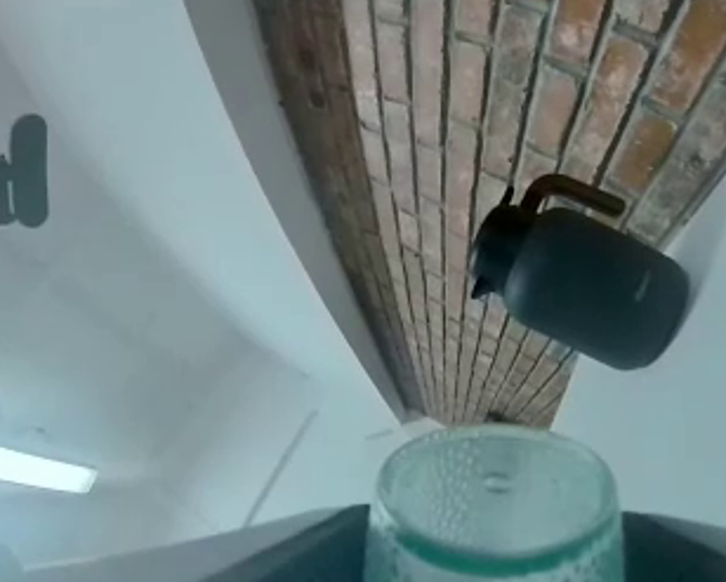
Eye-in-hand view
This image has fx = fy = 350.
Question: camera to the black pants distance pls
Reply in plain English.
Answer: No black pants in view, so I can't say.

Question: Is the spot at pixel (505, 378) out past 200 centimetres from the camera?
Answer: No.

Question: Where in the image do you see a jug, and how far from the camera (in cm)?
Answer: (573, 279), 28 centimetres

